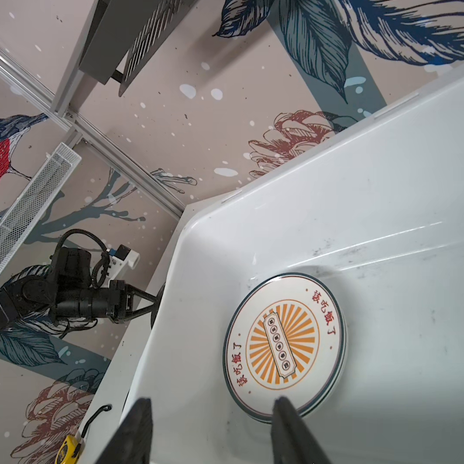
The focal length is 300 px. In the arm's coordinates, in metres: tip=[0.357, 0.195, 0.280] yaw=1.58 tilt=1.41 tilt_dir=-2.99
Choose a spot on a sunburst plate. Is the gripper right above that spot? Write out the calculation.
Sunburst plate: pixel (285, 344)
Spot straight below the gripper: below the image
Gap right in the image ≈ -0.086 m
Gap up in the image ≈ 0.175 m
Image right, in the arm's axes = (cos(yaw), sin(yaw)) = (cos(1.58), sin(1.58)) = (-0.009, 1.000)
Image up, in the arm's axes = (-sin(yaw), cos(yaw)) = (-1.000, -0.009)
Move = gap right × image right + gap up × image up = -0.086 × (-0.009, 1.000) + 0.175 × (-1.000, -0.009) = (-0.174, -0.088) m
Target = tip + move = (0.357, 0.195) + (-0.174, -0.088) = (0.183, 0.107) m
Distance to move = √((-0.174)² + (-0.088)²) = 0.195 m
Lined up (within 0.02 m)? 0.195 ≥ 0.02, so no
